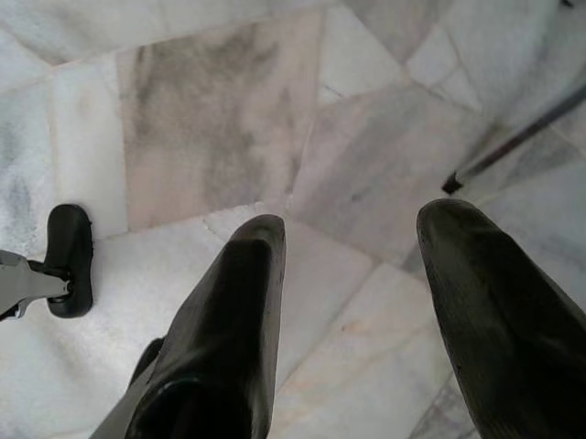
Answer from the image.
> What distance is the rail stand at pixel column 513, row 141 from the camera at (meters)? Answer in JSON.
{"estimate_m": 0.529}
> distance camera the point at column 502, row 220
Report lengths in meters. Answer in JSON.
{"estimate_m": 0.663}
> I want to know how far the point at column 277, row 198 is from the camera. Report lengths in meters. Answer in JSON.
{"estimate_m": 0.641}
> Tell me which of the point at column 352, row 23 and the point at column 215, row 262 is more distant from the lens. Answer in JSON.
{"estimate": "point at column 352, row 23"}
